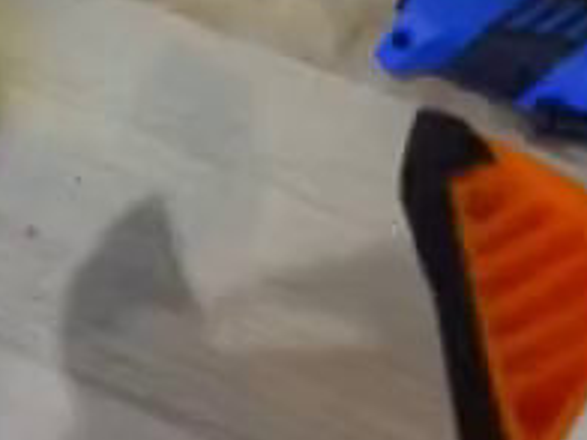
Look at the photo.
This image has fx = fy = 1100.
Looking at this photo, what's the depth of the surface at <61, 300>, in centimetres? The camera is 39.1 cm from the surface at <61, 300>.
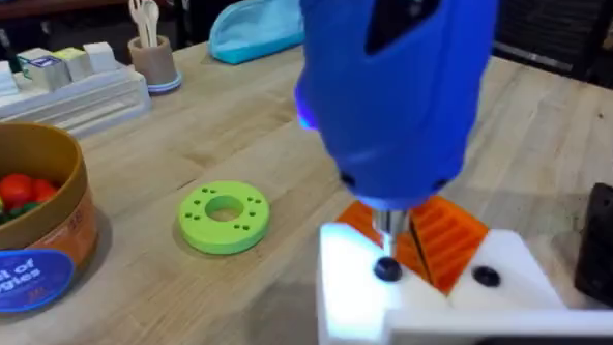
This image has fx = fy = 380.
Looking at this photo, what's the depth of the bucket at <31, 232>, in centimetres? The camera is 24.6 cm from the bucket at <31, 232>.
